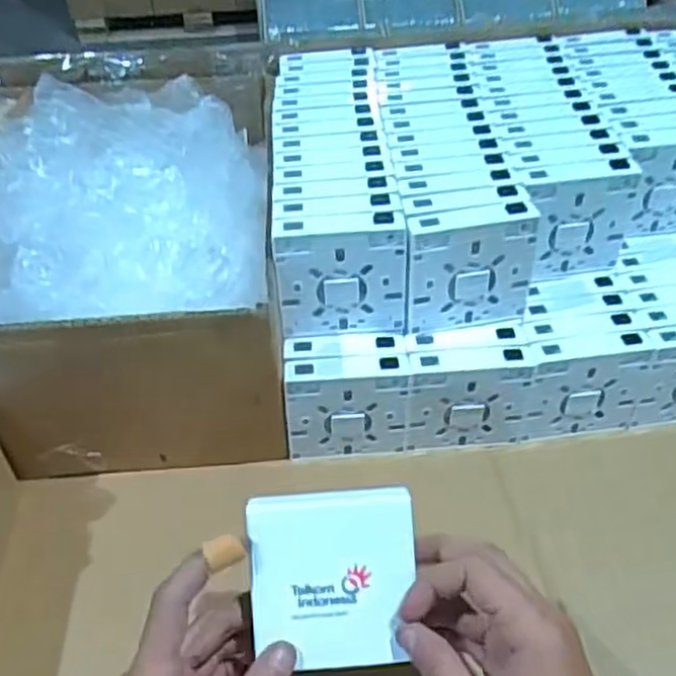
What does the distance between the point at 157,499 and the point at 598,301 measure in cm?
35.7

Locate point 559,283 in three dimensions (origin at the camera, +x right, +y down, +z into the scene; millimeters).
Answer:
(170, -42, 549)

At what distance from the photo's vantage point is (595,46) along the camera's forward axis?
64.6 cm

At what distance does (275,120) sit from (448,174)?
152 millimetres

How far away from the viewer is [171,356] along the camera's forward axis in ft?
1.493

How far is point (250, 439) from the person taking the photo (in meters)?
0.519

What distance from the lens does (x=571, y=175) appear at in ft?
1.637

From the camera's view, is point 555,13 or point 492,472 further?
point 555,13

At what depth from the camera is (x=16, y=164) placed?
504mm

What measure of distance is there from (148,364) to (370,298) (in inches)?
6.10

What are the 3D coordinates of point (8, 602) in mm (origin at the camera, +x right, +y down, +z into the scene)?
(-212, 170, 458)

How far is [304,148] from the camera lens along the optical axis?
1.737ft

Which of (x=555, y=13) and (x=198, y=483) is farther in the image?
(x=555, y=13)

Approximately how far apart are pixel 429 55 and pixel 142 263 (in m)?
0.326

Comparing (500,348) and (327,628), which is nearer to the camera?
(327,628)

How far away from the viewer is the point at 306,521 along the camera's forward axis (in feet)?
1.215

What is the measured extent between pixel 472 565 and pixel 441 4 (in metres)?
2.626

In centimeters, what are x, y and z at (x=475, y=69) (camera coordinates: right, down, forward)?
(11.9, -23.3, 61.8)

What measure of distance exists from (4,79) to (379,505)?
0.522 metres

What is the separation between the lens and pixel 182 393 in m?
0.480

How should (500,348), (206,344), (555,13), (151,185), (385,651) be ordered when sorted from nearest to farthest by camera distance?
(385,651), (206,344), (500,348), (151,185), (555,13)

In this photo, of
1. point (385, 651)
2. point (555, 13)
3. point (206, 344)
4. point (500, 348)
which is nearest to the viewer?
point (385, 651)

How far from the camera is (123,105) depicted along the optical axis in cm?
61.4
